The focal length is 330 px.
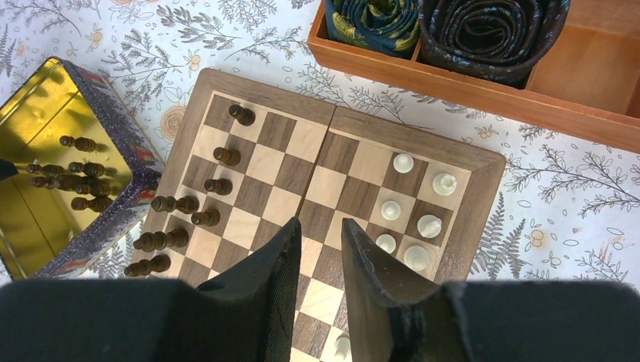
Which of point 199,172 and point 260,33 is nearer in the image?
point 199,172

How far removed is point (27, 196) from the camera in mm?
390

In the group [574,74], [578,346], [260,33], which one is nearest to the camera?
[578,346]

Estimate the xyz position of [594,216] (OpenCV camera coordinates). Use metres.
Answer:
(0.216, 0.028, 0.257)

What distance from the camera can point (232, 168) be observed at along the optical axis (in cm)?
30.7

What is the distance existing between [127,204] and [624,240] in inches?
16.57

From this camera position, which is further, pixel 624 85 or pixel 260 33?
pixel 260 33

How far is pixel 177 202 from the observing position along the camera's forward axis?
11.48 inches

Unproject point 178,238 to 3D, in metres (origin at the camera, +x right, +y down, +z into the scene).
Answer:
(-0.130, 0.053, 0.305)

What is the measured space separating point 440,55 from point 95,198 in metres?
0.377

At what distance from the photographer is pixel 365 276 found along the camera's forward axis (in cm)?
8.1

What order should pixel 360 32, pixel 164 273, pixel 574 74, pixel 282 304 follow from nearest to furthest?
pixel 282 304
pixel 360 32
pixel 574 74
pixel 164 273

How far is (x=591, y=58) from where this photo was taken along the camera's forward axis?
0.866 feet

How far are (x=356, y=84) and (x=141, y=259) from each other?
0.250 meters

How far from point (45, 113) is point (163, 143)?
152 millimetres

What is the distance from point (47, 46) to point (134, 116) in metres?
0.163

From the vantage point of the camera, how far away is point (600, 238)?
0.254m

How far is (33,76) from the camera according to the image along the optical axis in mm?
336

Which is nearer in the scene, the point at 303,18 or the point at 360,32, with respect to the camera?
the point at 360,32

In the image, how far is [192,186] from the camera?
0.315m

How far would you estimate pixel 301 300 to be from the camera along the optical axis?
0.280 meters

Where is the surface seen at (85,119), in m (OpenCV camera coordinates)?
(-0.267, -0.070, 0.380)

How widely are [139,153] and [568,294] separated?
14.15 inches
